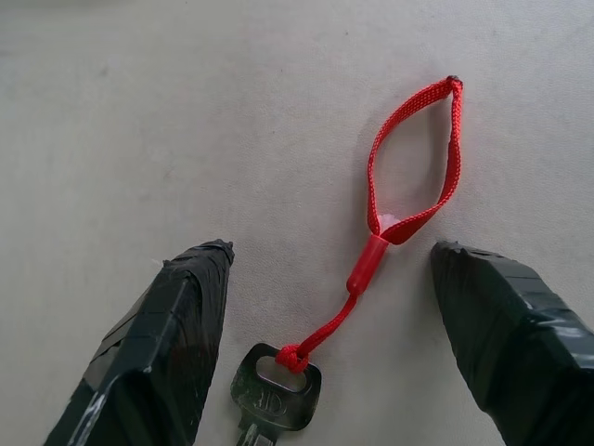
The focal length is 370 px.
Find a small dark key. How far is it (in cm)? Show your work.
Position in the image: (273, 409)
Opposite edges: (231, 386), (311, 418)
Span in the image = √((311 − 231)² + (418 − 386)²) = 86 px
Actual span ≈ 2.3 cm
Distance from the camera = focal length × actual span ÷ span in the image = 370 × 2.3 ÷ 86 = 9.9 cm
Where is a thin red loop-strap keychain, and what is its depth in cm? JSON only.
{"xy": [293, 355], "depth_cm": 9.9}
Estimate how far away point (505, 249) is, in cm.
9.9
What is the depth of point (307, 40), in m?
0.124
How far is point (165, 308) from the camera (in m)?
0.066
